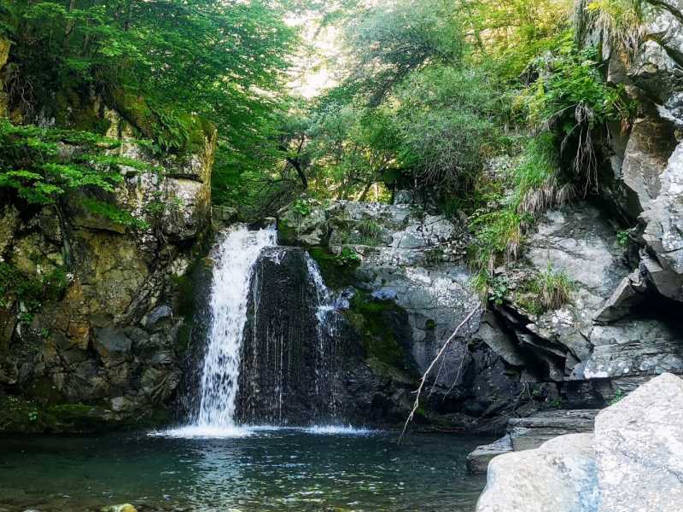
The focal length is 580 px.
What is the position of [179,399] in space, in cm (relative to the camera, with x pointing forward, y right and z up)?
(1067, -295, -263)

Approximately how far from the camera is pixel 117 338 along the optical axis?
10.4 m

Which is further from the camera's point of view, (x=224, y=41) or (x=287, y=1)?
(x=287, y=1)

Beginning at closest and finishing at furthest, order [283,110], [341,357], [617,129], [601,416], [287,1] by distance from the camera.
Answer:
1. [601,416]
2. [617,129]
3. [341,357]
4. [283,110]
5. [287,1]

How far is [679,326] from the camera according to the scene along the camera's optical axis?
7641 millimetres

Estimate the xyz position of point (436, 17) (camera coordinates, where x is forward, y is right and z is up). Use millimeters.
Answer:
(14528, 2372, 5944)

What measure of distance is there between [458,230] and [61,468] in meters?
8.66

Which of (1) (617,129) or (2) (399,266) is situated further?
(2) (399,266)

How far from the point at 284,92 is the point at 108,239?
741 cm

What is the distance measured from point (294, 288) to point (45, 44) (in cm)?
657

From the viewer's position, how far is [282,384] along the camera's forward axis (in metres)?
11.0

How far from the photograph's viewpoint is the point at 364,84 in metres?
16.5

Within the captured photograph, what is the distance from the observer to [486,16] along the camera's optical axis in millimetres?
15093

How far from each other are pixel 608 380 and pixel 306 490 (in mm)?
4399

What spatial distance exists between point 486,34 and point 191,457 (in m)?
13.6

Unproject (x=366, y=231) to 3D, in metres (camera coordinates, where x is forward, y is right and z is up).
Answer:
(13.01, 0.56, 0.54)

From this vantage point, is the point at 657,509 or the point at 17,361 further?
the point at 17,361

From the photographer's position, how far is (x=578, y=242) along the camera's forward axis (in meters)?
9.75

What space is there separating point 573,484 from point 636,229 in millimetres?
6000

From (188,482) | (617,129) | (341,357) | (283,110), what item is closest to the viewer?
(188,482)

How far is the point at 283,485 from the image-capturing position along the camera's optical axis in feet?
21.2

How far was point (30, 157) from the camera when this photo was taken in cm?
995

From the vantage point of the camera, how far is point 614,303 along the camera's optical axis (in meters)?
7.87
